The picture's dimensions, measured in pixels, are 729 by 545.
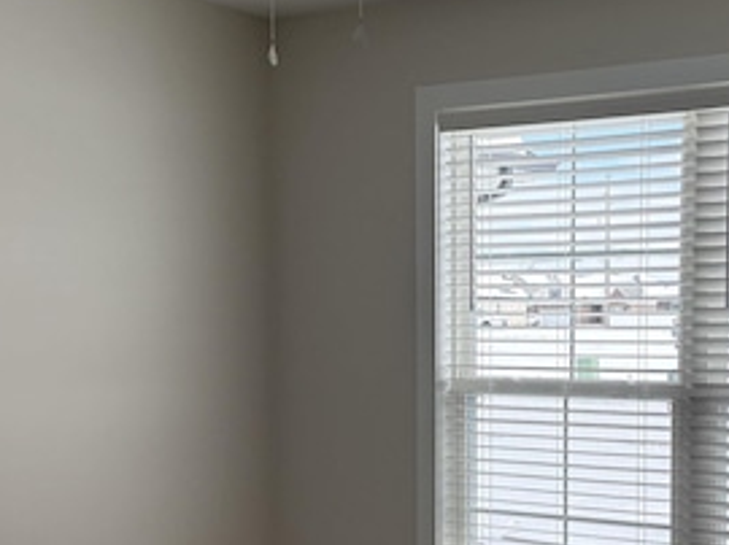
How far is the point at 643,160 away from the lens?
3.96 metres

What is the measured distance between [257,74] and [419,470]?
1581 mm

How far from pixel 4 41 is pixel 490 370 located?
182 cm

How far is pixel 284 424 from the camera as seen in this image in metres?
4.75

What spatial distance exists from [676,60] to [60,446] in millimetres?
2235

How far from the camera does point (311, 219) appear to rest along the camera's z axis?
4.69 m

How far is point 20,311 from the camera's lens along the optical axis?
3.90m

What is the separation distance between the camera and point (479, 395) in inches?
170

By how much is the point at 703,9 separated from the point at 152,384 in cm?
215

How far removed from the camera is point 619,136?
13.2 ft

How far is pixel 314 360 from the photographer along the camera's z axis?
4667 mm

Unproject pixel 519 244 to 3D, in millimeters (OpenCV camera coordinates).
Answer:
(522, -95, 4235)

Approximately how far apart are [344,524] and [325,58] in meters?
1.69

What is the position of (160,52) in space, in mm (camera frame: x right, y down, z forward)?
(-669, -725, 4407)

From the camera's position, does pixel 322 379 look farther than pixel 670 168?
Yes

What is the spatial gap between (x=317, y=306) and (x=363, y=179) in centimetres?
49

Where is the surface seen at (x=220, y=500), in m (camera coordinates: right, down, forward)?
(-0.52, 0.82, 4.56)

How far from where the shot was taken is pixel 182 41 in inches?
177

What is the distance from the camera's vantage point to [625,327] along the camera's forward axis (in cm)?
399
